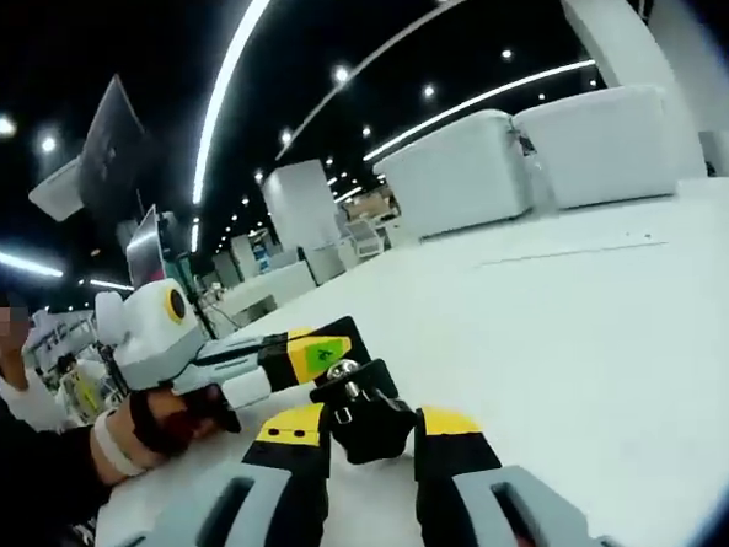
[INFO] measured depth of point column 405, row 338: 0.226 meters.
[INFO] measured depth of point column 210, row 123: 2.091 meters.
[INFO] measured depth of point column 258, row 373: 0.145 meters.
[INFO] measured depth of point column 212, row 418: 0.142 meters.
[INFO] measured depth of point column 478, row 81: 3.318 meters.
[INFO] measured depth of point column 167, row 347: 0.123 meters.
